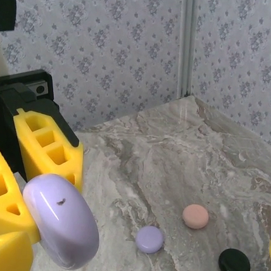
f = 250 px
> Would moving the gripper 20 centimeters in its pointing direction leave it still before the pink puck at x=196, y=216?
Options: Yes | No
Yes
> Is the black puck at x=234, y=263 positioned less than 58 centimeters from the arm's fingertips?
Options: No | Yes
Yes
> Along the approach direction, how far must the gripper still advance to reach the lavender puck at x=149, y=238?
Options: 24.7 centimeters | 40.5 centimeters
24.7 centimeters
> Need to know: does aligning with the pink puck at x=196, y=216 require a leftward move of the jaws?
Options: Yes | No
No
